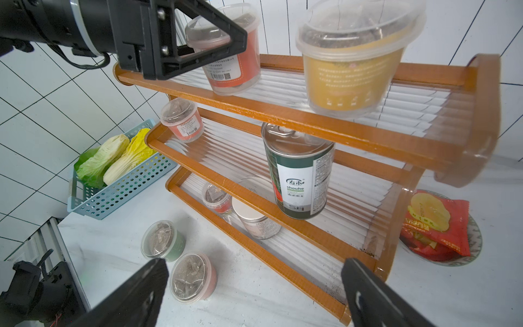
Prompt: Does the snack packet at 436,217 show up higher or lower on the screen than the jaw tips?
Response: Higher.

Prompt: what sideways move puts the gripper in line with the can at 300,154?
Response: Right: 4 centimeters.

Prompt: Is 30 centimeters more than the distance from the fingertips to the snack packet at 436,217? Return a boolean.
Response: False

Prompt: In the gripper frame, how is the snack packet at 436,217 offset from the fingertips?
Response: Right: 30 centimeters, down: 12 centimeters and forward: 17 centimeters.

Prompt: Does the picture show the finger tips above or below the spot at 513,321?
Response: Above.

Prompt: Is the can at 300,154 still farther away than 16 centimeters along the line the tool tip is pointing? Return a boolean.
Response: False

